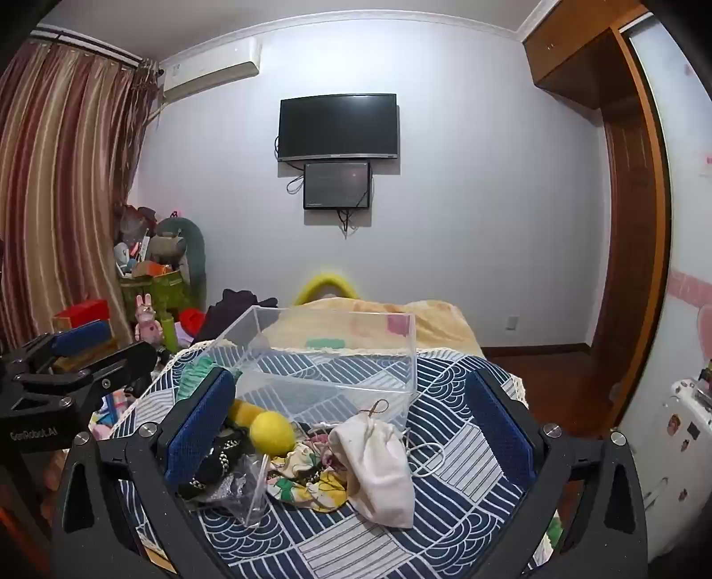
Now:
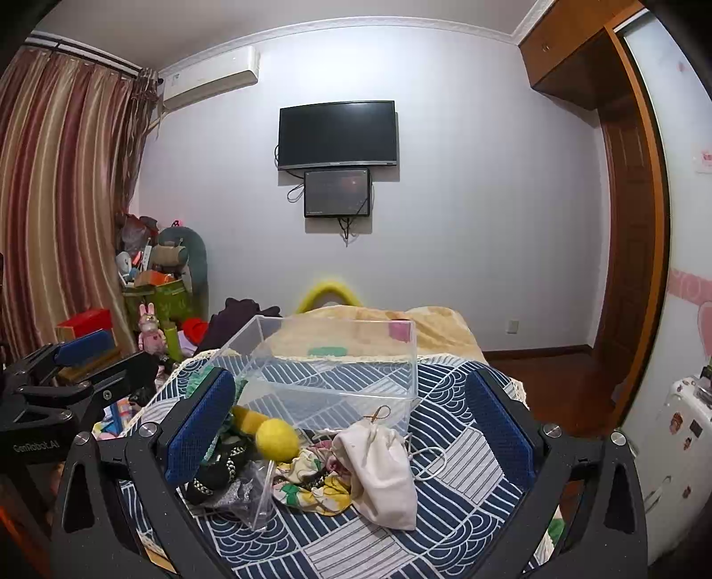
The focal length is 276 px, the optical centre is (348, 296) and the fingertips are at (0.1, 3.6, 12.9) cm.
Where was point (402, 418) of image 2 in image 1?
[400, 412]
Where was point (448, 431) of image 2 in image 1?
[447, 427]
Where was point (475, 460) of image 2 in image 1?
[473, 457]
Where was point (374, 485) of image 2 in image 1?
[371, 481]
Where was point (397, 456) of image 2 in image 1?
[395, 452]
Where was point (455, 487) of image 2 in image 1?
[454, 484]
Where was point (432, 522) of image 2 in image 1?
[430, 520]
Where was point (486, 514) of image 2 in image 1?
[484, 513]
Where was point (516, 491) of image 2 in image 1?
[516, 490]
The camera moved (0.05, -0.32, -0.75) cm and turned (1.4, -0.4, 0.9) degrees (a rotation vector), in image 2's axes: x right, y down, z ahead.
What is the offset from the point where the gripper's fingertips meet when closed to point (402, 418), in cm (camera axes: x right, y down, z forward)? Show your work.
Same point in image 1: (400, 412)
Lens distortion: small
Without the rotation = (400, 412) rotated by (-1.4, 0.4, -0.9) degrees = (404, 419)
Shift in x = 404 - 402 = 2 px, too small to triangulate
Depth ≈ 26.5 cm
Right of the camera ≈ 5.7 cm
Down from the camera ≈ 12.7 cm
From the fingertips = (right, down, depth) - fingertips = (5.7, 12.7, 26.5) - (0.1, 3.6, 12.9) = (5.6, 9.1, 13.6) cm
Between the fingers? no
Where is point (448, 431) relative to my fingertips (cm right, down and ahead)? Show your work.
Same point in image 1: (447, 427)
Lens distortion: too large to triangulate
Depth ≈ 27.7 cm
Right of the camera ≈ 11.5 cm
Down from the camera ≈ 15.7 cm
From the fingertips = (right, down, depth) - fingertips = (11.5, 15.7, 27.7) - (0.1, 3.6, 12.9) = (11.4, 12.1, 14.8) cm
Between the fingers? no
